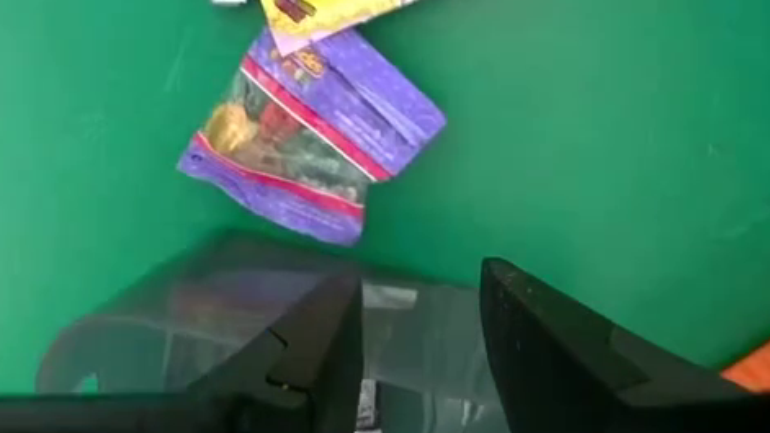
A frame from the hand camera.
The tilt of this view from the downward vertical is 19 degrees.
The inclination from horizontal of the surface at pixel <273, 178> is 4 degrees.
